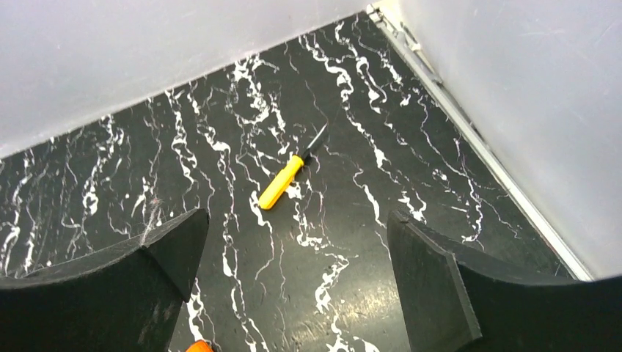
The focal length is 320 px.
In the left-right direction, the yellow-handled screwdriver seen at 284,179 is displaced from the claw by 2.6 cm to the left.
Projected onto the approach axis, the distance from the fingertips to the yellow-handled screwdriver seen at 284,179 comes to 18.8 cm.
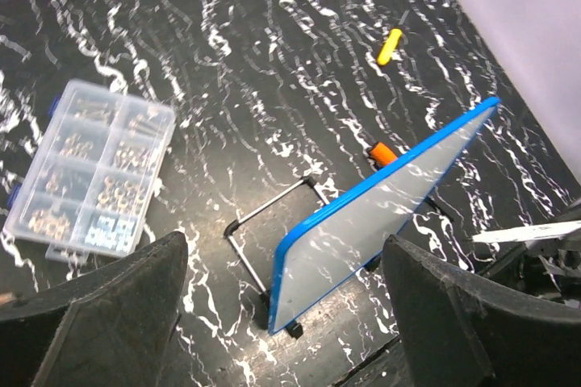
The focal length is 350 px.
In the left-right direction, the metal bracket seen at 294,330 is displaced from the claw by 0.9 cm to the right.
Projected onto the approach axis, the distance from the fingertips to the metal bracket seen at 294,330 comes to 7.3 cm.
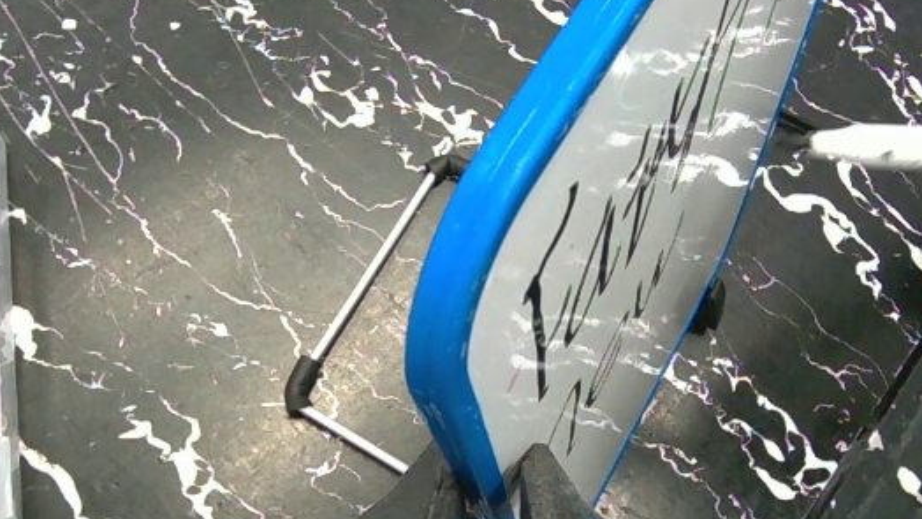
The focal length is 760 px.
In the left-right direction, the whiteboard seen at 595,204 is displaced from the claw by 1.5 cm to the right.
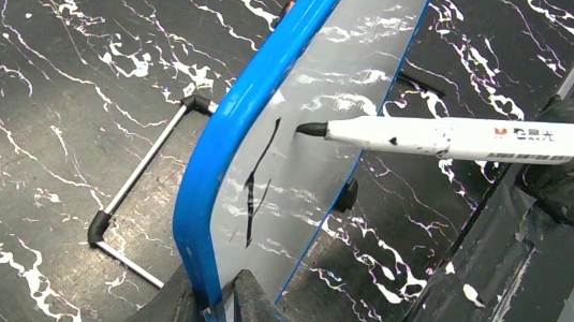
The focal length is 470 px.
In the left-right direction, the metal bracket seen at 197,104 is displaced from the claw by 1.9 cm to the left.
